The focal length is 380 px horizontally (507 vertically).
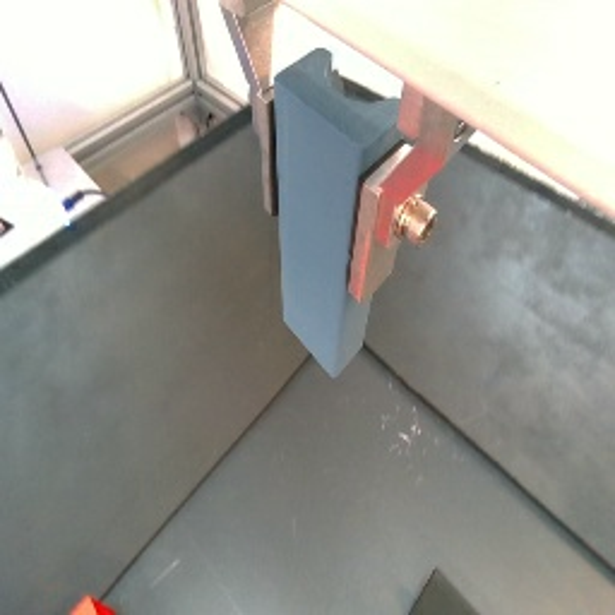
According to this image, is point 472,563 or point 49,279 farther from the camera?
point 472,563

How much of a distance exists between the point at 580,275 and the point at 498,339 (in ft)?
0.282

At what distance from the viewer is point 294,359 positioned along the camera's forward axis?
1.464 feet

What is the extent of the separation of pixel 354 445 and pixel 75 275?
0.299m

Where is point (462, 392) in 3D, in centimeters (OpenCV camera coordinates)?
(17.6, 6.8, 40.7)

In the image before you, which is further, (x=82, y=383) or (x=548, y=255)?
(x=548, y=255)

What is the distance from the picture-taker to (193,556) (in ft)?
1.169

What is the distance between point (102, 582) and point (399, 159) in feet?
1.219

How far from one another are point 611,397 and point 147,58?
0.909 metres

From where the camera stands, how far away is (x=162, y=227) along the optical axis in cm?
36.5

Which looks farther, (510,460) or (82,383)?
(510,460)

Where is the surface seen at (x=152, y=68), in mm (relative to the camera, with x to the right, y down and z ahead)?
(-329, -403, 830)

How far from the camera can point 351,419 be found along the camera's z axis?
425 mm

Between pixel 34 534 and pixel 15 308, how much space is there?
14.0cm

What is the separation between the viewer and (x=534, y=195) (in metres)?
0.382

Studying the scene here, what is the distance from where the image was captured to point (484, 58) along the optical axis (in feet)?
0.218

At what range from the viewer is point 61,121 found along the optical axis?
0.737 m

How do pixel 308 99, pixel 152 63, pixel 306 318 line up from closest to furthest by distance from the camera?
pixel 308 99
pixel 306 318
pixel 152 63

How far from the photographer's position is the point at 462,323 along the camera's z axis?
409 millimetres

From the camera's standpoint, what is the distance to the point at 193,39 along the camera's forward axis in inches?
31.72

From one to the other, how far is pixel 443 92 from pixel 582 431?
390 mm

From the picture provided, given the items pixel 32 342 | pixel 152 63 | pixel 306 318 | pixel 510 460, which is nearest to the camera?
pixel 306 318

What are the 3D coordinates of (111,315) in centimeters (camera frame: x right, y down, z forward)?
(-17.1, 0.4, 34.0)
